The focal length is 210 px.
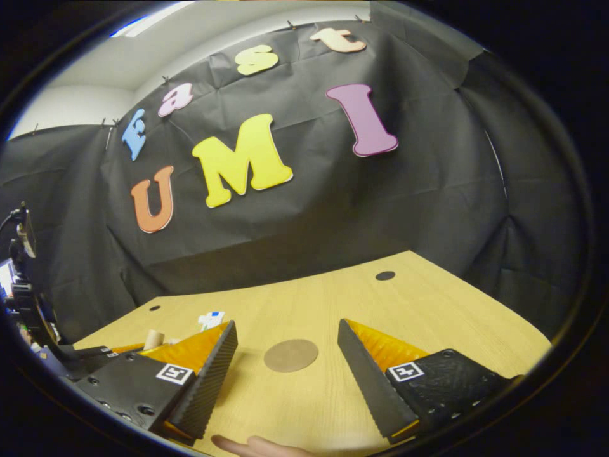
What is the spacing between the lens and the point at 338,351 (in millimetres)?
237

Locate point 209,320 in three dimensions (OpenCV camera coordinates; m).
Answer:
(-0.238, 0.266, 0.428)

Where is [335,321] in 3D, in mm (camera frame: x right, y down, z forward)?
(57, 185, 322)

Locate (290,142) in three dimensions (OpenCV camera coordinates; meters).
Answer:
(-0.039, -0.314, 0.600)

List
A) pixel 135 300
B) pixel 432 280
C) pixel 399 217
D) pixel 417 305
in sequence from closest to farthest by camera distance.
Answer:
pixel 417 305 → pixel 432 280 → pixel 399 217 → pixel 135 300

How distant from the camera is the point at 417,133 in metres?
0.493

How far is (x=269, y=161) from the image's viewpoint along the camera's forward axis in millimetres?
625

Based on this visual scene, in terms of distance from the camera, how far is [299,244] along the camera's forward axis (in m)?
0.646

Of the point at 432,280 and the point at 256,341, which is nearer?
the point at 256,341

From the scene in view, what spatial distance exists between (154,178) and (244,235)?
1.884 ft

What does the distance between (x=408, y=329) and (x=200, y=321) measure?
47.7 cm

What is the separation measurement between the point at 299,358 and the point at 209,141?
0.819m

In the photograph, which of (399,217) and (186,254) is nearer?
(399,217)

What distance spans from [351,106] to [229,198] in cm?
53.9

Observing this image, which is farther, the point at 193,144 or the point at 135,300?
the point at 135,300

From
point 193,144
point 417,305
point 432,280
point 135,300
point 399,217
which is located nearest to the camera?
point 417,305

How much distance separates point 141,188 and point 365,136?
3.290 feet

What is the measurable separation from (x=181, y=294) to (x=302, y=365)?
77.1cm

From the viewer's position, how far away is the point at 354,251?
624 mm

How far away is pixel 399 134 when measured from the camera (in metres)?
0.508

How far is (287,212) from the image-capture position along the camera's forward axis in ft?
2.064

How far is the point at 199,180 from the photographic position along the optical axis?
0.689 metres

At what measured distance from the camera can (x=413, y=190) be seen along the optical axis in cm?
53.4
